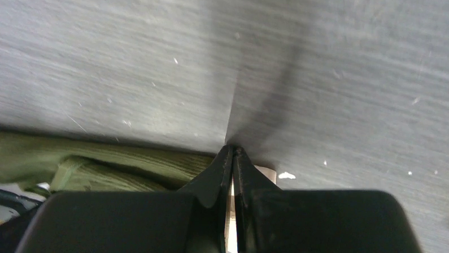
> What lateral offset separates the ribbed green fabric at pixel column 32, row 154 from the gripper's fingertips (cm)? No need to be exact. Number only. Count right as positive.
-15
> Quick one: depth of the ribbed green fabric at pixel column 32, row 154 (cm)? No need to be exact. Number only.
18
